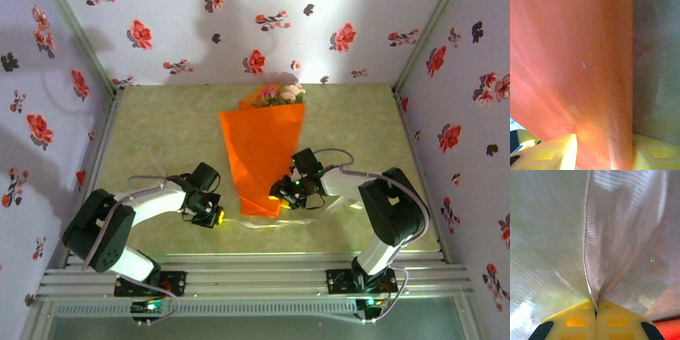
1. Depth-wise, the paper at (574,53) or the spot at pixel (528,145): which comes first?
the paper at (574,53)
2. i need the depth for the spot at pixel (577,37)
6.4 cm
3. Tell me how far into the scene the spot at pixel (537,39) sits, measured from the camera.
8.1 cm
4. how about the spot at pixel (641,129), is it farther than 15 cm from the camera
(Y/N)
N
